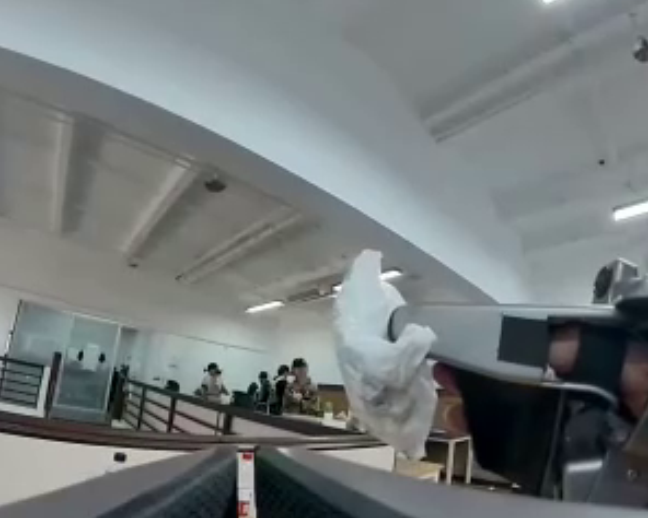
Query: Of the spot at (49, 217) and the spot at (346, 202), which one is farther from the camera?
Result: spot at (49, 217)
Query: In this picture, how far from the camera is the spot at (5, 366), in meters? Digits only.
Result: 3.65
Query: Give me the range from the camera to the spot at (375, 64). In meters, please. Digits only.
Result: 2.52
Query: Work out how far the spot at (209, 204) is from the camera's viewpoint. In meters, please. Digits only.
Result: 4.30
